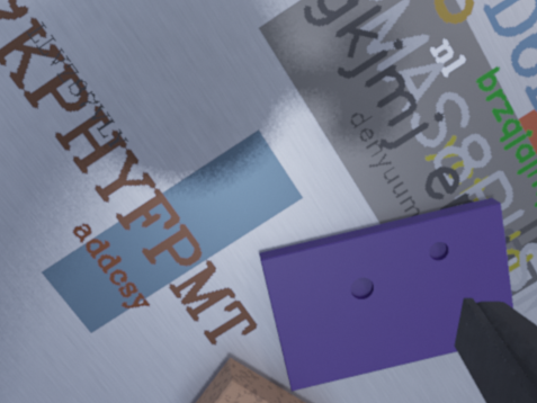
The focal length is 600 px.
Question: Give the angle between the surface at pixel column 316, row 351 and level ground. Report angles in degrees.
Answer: Approx. 0 deg

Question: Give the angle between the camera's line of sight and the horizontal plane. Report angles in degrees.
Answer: Approx. 73 deg

